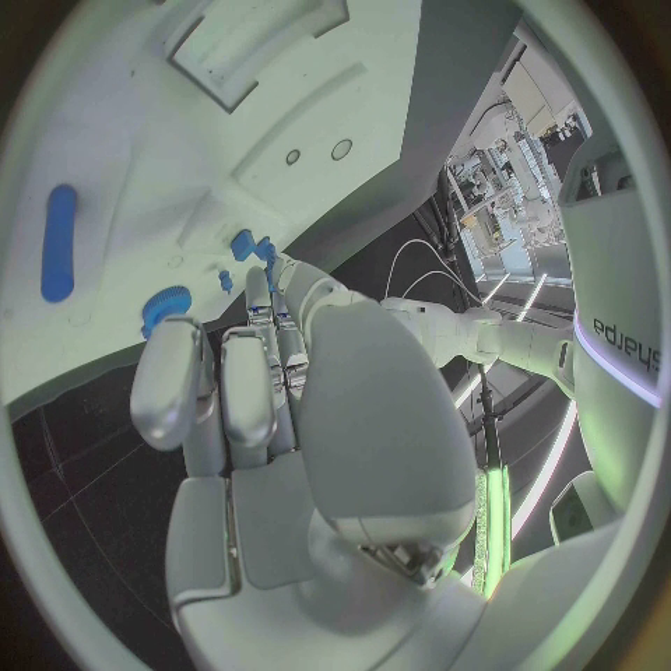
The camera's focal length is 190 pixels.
- What is the distance between the camera and pixel (x=469, y=325)?
- 372 mm
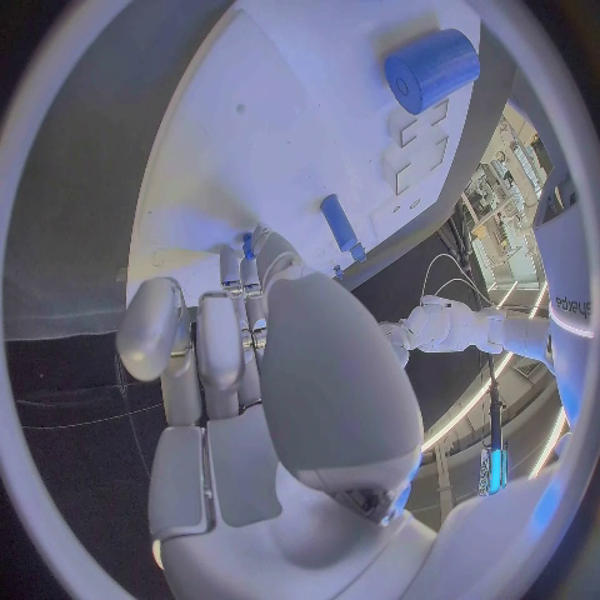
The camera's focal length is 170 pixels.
- What is the distance between the camera and pixel (x=206, y=195)?
- 92 mm
